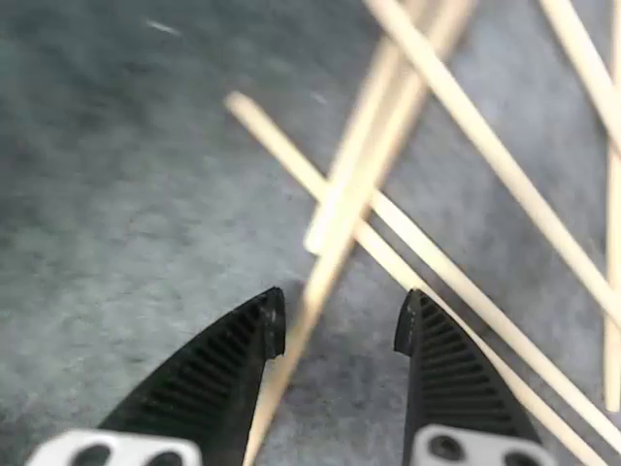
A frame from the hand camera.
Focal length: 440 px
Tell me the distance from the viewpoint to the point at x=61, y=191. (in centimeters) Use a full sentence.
The range from the camera to the point at x=61, y=191 is 11.7 cm.
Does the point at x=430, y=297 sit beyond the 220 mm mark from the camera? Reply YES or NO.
NO
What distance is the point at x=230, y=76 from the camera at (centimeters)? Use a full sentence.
The point at x=230, y=76 has a depth from the camera of 11.4 cm.
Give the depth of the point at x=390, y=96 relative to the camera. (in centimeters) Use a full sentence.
The distance between the lens and the point at x=390, y=96 is 11.7 cm.
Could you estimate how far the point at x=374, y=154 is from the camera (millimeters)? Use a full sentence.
From where the picture was taken, the point at x=374, y=154 is about 120 mm away.
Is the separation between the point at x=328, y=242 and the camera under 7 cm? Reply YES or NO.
NO
